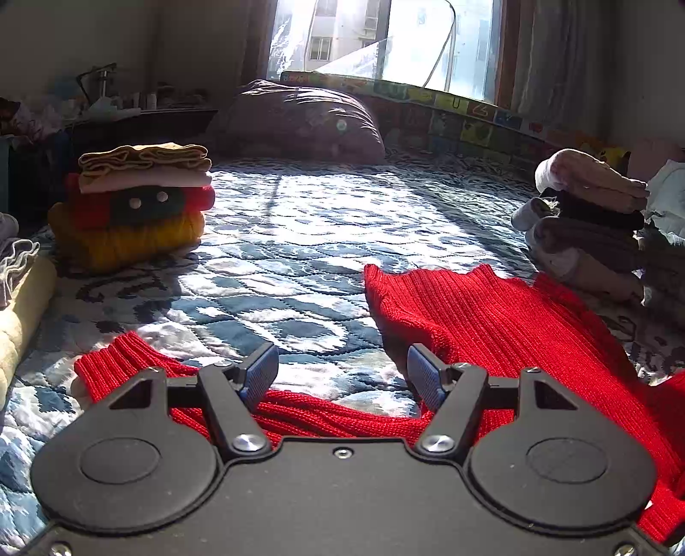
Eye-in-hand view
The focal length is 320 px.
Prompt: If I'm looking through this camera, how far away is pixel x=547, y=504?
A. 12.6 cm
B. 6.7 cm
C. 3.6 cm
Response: C

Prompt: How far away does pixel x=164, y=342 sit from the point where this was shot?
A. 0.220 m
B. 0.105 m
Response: A

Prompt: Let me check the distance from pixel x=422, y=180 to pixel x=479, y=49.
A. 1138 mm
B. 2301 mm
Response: A

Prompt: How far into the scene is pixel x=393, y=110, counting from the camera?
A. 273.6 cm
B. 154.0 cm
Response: B

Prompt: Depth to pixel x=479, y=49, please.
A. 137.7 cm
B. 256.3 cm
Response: A

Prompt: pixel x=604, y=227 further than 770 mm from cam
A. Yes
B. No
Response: B

